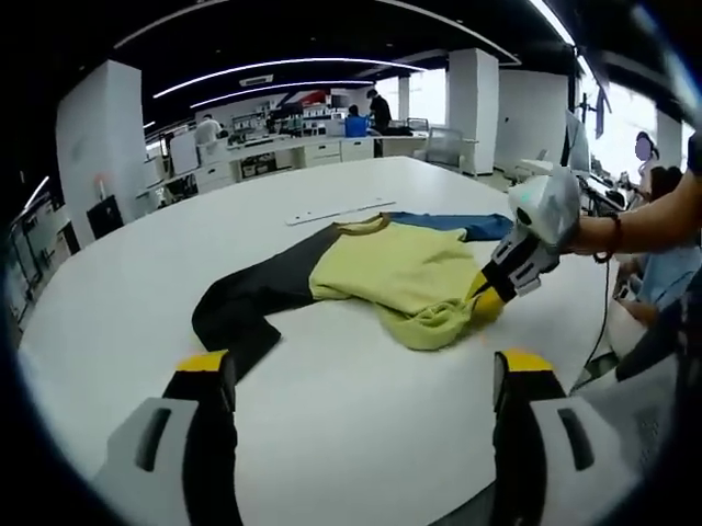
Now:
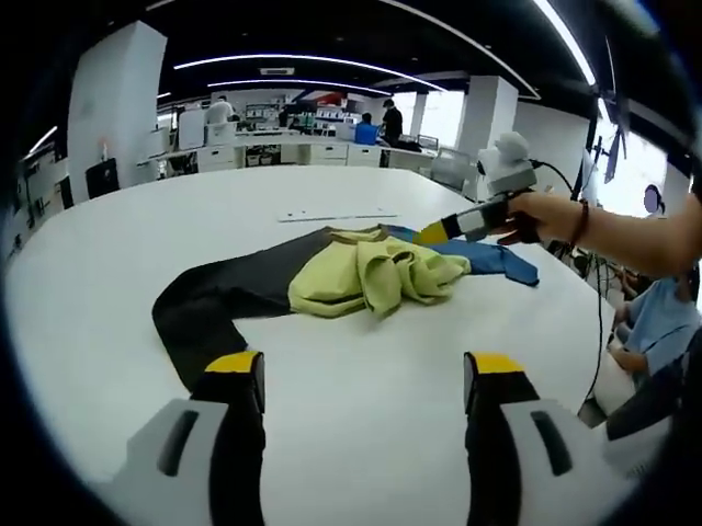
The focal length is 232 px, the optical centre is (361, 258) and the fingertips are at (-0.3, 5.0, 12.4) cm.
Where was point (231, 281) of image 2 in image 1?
[257, 283]
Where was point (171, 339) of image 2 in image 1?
[211, 339]
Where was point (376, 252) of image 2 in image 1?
[383, 238]
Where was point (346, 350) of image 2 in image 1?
[369, 328]
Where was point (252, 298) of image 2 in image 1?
[279, 295]
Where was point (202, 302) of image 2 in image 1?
[235, 305]
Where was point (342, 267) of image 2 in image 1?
[354, 256]
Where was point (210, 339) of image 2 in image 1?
[247, 334]
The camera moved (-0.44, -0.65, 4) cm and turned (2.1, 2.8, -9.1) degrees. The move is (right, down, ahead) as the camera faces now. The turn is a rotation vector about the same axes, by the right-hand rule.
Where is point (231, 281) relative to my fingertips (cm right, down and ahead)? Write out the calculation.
Same point in image 1: (257, 283)
Lens distortion: too large to triangulate
Estimated depth: about 27.7 cm
Right of the camera: about -17.5 cm
Down from the camera: about 3.1 cm
Offset = (right, down, depth) - fingertips = (-17.5, 3.1, 27.7) - (-0.3, 5.0, 12.4) = (-17.2, -1.9, 15.3) cm
Is that point where the fingertips would close? no
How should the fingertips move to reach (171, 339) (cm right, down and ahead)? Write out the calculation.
Same point in image 1: (211, 339)
Lens distortion: too large to triangulate
Estimated depth: about 17.7 cm
Right of the camera: about -20.7 cm
Down from the camera: about 8.8 cm
Offset = (right, down, depth) - fingertips = (-20.7, 8.8, 17.7) - (-0.3, 5.0, 12.4) = (-20.4, 3.8, 5.3) cm
Is that point where the fingertips would close? no
